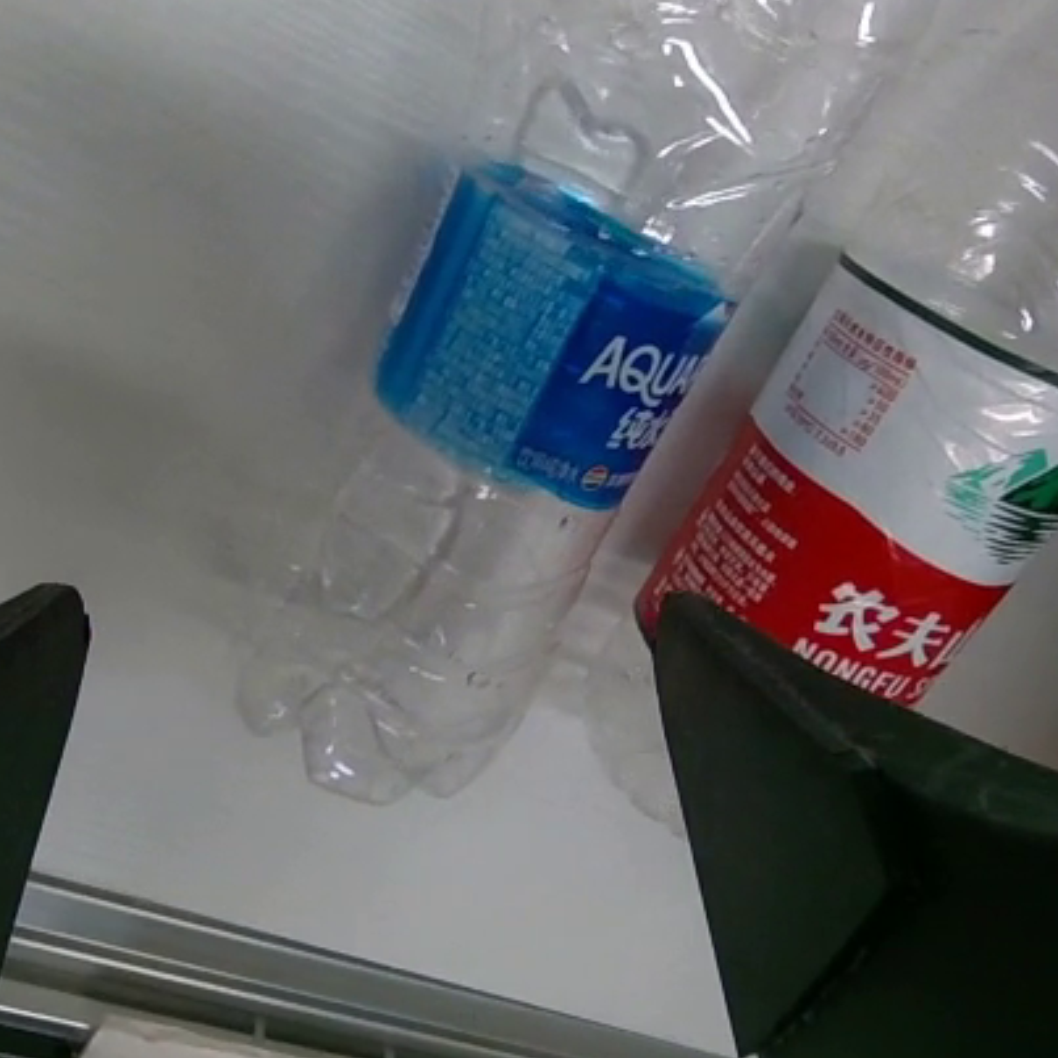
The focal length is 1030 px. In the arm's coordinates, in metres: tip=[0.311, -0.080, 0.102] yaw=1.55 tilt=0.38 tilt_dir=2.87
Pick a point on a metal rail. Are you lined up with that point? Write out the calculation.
Metal rail: pixel (371, 998)
Where the gripper would land: (338, 369)
Offset right in the picture ≈ 0.004 m
Offset up in the picture ≈ -0.238 m
Picture right, in the arm's axes = (cos(yaw), sin(yaw)) = (cos(1.55), sin(1.55)) = (0.021, 1.000)
Picture up, in the arm's axes = (-sin(yaw), cos(yaw)) = (-1.000, 0.021)
Move = offset right · picture right + offset up · picture up = 0.004 · (0.021, 1.000) + (-0.238) · (-1.000, 0.021) = (0.238, -0.001) m
Goal = tip + move = (0.311, -0.080) + (0.238, -0.001) = (0.549, -0.081) m
Distance to move = √(0.238² + (-0.001)²) = 0.238 m
Lined up (within 0.02 m)? 0.238 ≥ 0.02, so no
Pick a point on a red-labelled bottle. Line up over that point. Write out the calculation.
Red-labelled bottle: pixel (907, 500)
Where the gripper would land: (338, 369)
Offset right in the picture ≈ 0.100 m
Offset up in the picture ≈ -0.005 m
Picture right, in the arm's axes = (cos(yaw), sin(yaw)) = (cos(1.55), sin(1.55)) = (0.021, 1.000)
Picture up, in the arm's axes = (-sin(yaw), cos(yaw)) = (-1.000, 0.021)
Move = offset right · picture right + offset up · picture up = 0.100 · (0.021, 1.000) + (-0.005) · (-1.000, 0.021) = (0.007, 0.100) m
Goal = tip + move = (0.311, -0.080) + (0.007, 0.100) = (0.318, 0.020) m
Distance to move = √(0.007² + 0.100²) = 0.100 m
Lined up to begin with (within 0.02 m)? 0.100 ≥ 0.02, so no
